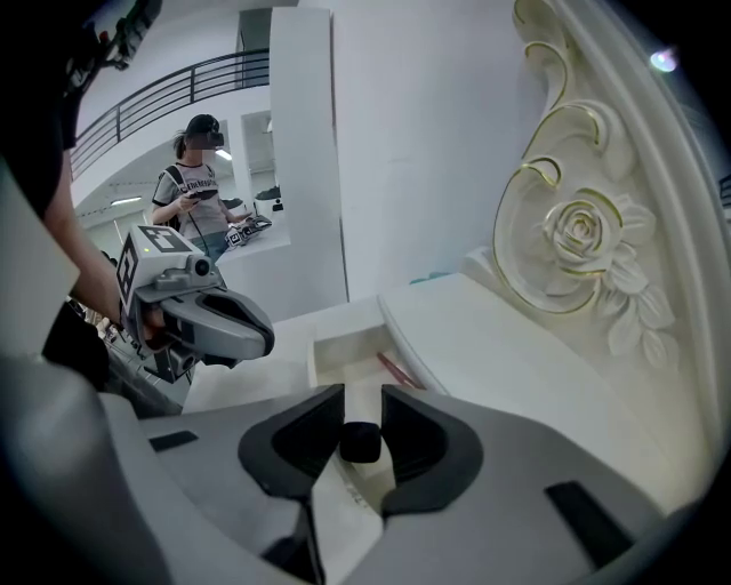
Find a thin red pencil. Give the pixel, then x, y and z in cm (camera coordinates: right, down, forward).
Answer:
[396, 369], at (3.7, 8.7, 19.4)

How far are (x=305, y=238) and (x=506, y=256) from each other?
754 millimetres

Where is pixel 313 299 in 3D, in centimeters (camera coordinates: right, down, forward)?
(-27.9, 1.9, 90.1)

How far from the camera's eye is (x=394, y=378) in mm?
189

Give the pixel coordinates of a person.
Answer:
(197, 189)

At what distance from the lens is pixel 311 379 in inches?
4.83

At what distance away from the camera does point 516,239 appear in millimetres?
131

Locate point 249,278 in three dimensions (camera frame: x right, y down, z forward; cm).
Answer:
(-53.8, -8.4, 71.1)

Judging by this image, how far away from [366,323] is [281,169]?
2.375 feet

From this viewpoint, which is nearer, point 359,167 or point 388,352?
point 388,352

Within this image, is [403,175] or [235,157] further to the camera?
[235,157]

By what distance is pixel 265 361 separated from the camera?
0.22 m

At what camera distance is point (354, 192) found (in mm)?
555

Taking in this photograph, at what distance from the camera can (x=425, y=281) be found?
0.20 m

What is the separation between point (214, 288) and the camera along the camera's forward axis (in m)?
0.16

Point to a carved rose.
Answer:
[583, 241]

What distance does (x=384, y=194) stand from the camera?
0.40 meters

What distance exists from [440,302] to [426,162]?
252 millimetres

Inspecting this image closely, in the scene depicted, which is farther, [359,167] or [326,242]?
[326,242]

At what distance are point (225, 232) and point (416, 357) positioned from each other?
1.07m

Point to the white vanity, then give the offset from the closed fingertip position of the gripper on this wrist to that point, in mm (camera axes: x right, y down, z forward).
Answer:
[491,344], offset (110, -14, 14)
